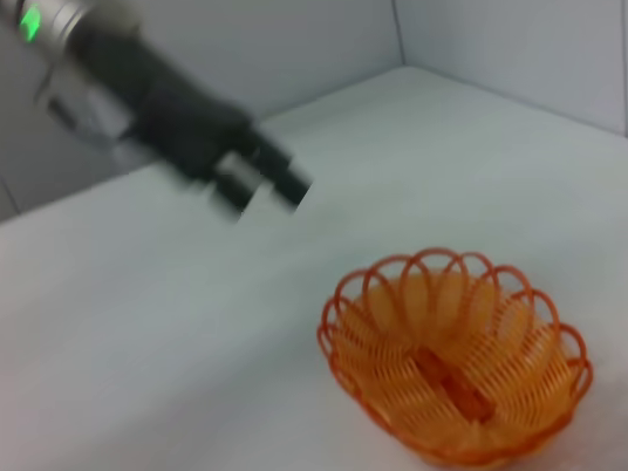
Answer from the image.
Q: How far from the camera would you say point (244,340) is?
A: 52.1 cm
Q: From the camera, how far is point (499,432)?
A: 36.8 cm
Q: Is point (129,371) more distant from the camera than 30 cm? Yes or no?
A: Yes
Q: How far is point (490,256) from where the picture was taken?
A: 52.6 cm
